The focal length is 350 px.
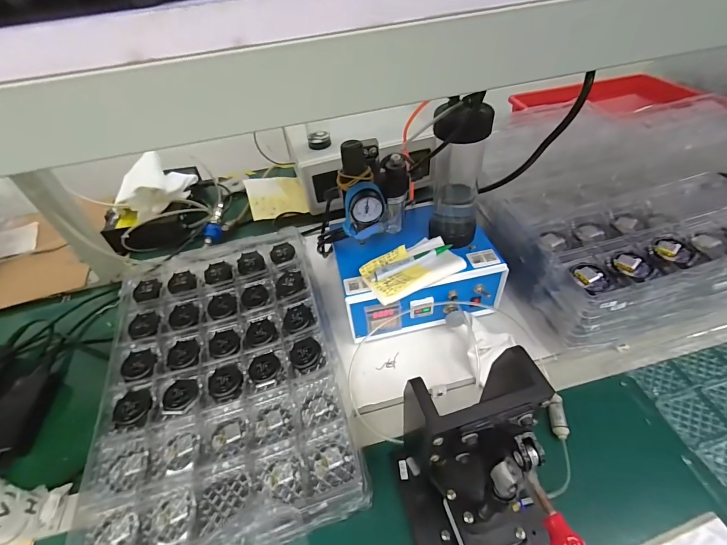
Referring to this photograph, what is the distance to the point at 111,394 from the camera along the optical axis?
1.548 feet

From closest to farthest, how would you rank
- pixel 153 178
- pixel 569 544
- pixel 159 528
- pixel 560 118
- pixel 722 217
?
pixel 569 544, pixel 159 528, pixel 722 217, pixel 560 118, pixel 153 178

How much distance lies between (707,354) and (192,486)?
27.15 inches

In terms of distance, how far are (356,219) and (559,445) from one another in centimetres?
37.0

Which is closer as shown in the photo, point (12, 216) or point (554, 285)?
point (554, 285)

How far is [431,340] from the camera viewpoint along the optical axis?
1.756 ft

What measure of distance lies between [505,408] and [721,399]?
41.4 centimetres

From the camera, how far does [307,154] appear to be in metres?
0.749

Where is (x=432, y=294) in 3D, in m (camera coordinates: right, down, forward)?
(0.097, 0.030, 0.495)

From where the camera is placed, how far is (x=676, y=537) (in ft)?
1.180

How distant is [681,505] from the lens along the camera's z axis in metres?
0.398

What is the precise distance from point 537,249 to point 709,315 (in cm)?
25.6

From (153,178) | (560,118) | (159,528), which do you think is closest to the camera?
(159,528)

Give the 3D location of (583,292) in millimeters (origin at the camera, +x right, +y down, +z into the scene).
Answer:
(263, 24, 420)

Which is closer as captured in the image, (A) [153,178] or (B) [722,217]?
(B) [722,217]

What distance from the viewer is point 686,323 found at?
0.491 metres

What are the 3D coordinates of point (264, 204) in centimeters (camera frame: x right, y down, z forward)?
(-22.6, -15.7, 80.7)

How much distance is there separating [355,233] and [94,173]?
853 millimetres

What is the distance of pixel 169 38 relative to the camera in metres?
0.161

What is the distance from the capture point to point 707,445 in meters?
0.419

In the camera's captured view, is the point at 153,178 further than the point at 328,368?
Yes

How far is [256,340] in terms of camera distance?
0.514 metres

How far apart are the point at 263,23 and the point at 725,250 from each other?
58.3 centimetres
